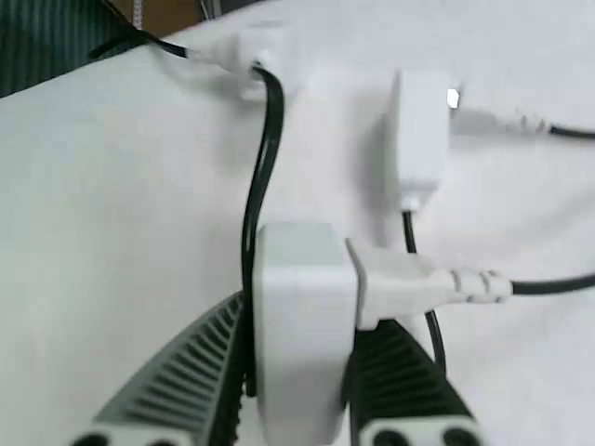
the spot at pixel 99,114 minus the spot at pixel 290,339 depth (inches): 5.0
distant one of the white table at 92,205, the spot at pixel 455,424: white table at 92,205
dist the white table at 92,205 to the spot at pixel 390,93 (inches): 6.2
